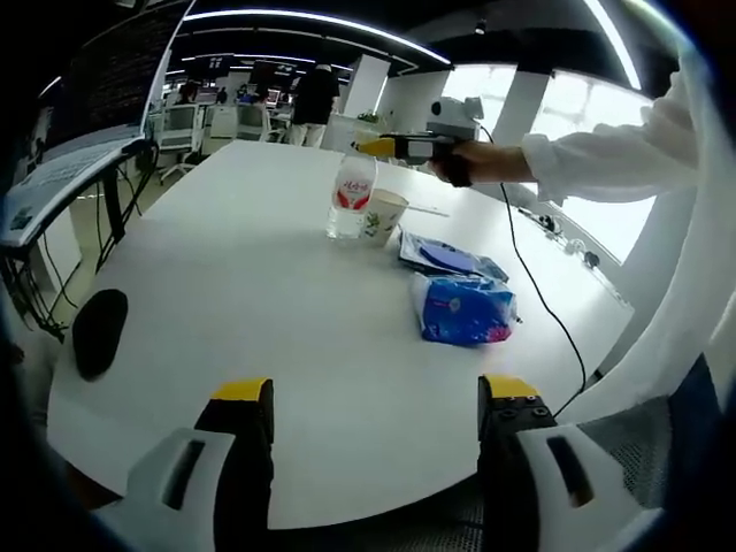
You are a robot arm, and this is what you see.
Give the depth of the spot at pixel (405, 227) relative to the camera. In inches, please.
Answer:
20.4
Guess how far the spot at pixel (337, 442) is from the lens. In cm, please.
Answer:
15.3
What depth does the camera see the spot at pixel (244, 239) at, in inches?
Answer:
12.4
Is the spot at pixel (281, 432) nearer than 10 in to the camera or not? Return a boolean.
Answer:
true
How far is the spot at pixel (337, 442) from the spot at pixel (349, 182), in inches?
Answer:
11.8
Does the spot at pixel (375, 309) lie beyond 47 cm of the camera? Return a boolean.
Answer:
false
